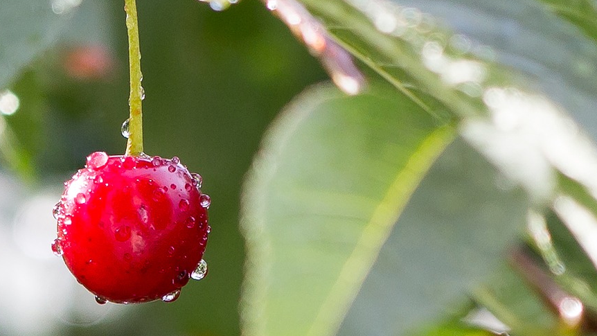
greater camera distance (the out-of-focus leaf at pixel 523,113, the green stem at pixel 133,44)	the green stem
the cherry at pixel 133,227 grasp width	2.1 cm
